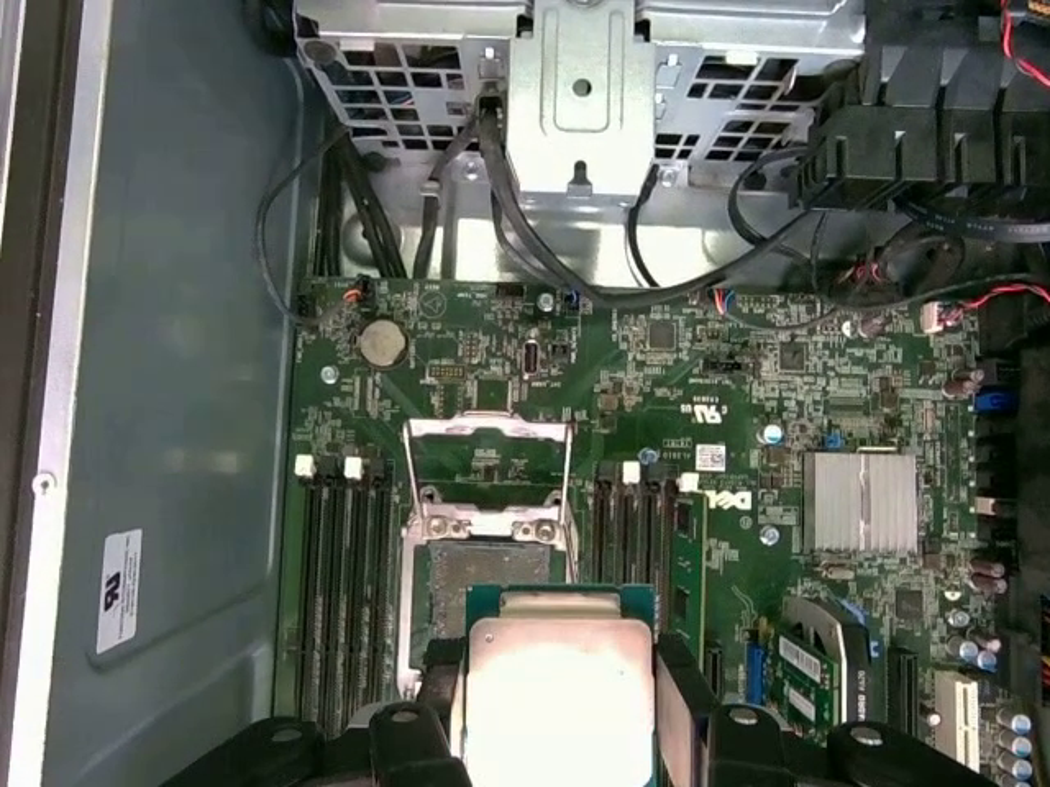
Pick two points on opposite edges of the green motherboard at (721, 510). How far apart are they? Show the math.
True size ≈ 29.9 cm
Edges: (286, 504), (974, 514)
Size in pixels = √((974 - 286)² + (514 - 504)²) = 688 px
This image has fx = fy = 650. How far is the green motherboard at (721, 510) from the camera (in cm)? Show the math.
Depth = focal length · true size / size in pixels = 650 · 29.9 / 688 = 28.2 cm
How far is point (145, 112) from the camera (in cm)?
16.2
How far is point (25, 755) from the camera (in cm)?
13.1
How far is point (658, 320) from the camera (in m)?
0.289
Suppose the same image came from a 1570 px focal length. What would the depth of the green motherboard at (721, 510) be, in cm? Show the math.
Depth = focal length · true size / size in pixels = 1570 · 29.9 / 688 = 68.2 cm
